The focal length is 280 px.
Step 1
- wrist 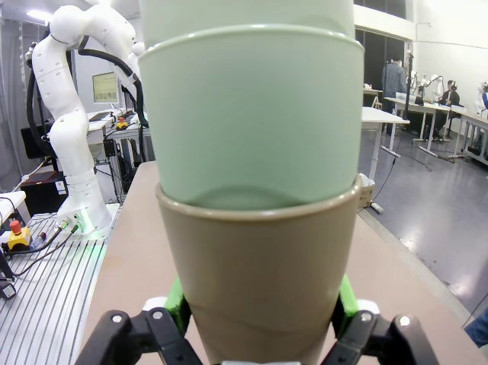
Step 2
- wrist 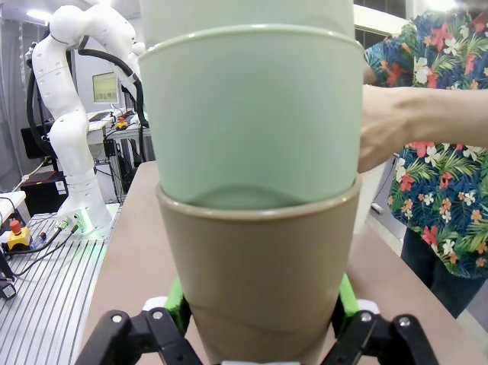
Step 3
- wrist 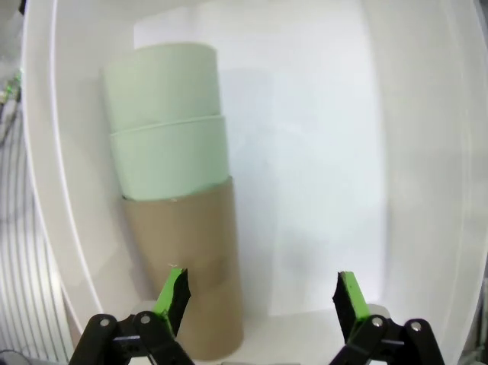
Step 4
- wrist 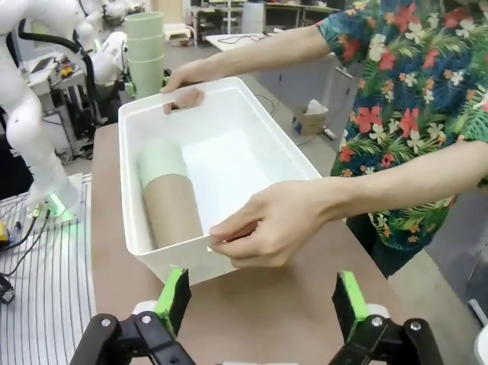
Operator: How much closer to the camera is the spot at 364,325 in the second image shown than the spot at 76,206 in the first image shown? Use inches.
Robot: 27.7 inches
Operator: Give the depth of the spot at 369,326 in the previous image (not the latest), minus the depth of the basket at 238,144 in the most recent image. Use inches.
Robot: -19.4 inches
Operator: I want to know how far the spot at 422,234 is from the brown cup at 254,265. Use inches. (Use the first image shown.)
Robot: ~97.9 inches
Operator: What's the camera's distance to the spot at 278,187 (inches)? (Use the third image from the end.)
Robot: ~2.9 inches
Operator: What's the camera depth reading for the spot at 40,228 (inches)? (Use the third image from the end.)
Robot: ~33.2 inches
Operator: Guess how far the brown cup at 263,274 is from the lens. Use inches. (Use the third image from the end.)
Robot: ~3.3 inches
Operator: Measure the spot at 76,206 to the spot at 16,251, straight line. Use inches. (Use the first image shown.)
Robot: ~11.4 inches
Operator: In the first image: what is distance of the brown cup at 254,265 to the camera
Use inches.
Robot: ~3.1 inches
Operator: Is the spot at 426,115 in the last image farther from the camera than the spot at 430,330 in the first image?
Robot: yes
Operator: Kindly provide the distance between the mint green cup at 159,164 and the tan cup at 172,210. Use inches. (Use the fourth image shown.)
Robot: ~4.3 inches
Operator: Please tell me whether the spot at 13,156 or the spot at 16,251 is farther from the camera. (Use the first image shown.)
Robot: the spot at 13,156
